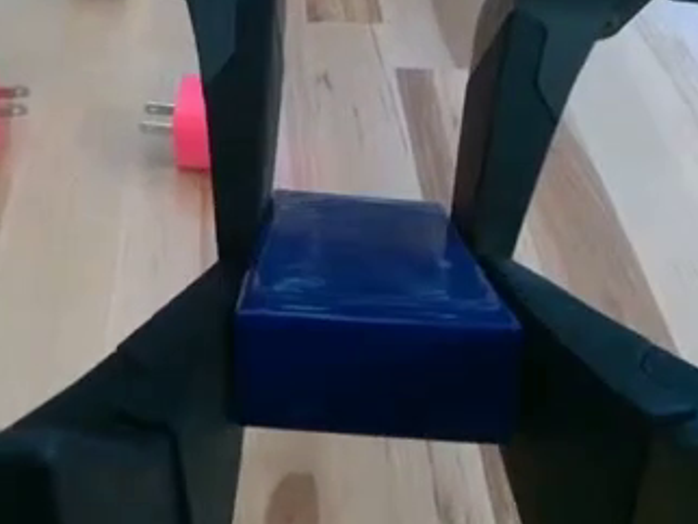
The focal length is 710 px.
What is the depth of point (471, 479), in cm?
23.7
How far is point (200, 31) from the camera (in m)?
0.12
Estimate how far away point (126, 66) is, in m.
0.37
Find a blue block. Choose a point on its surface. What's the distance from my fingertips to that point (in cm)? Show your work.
Where the fingertips would meet: pixel (373, 282), depth ≈ 10.9 cm
Blue block: pixel (373, 328), depth ≈ 8.4 cm
Forward = object depth - fingertip depth = 8.4 - 10.9 = -2.5 cm
Right of the fingertips ≈ -0.2 cm
Down from the fingertips ≈ 0.1 cm
Distance = √(forward² + right² + down²) = √((-2.5)² + (-0.2)² + 0.1²) = 2.5 cm
